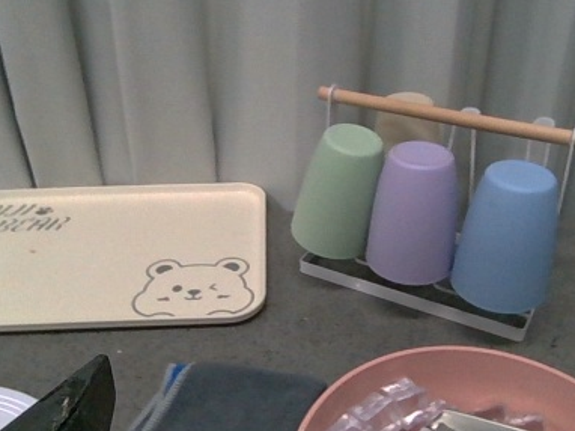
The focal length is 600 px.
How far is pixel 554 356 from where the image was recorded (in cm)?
51.3

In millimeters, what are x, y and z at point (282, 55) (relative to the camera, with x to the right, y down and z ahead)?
(-5, -175, 660)

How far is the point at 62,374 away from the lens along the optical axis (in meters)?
0.504

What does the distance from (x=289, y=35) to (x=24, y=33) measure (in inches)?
11.03

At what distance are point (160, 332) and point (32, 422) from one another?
481 mm

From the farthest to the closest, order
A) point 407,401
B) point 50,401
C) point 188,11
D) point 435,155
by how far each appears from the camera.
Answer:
point 188,11 → point 435,155 → point 407,401 → point 50,401

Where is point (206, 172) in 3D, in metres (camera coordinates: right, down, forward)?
(-0.103, -0.055, 0.776)

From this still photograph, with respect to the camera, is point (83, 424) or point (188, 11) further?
point (188, 11)

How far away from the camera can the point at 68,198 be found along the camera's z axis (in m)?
0.768

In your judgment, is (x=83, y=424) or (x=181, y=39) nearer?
(x=83, y=424)

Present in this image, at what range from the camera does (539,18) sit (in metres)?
0.643

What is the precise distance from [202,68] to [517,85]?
36.2 cm

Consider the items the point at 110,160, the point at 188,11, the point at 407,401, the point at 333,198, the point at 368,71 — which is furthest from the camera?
the point at 110,160

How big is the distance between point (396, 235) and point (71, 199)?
0.453 meters

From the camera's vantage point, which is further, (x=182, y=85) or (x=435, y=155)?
(x=182, y=85)

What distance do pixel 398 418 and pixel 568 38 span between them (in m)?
0.471

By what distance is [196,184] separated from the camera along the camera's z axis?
778 millimetres

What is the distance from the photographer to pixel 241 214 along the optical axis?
0.731 metres

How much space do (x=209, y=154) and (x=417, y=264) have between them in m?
0.346

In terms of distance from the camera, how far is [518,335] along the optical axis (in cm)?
52.7

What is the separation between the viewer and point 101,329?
1.816 feet

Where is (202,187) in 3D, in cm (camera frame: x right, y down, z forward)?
(-10.9, -3.5, 77.8)

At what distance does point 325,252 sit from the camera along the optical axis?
555mm
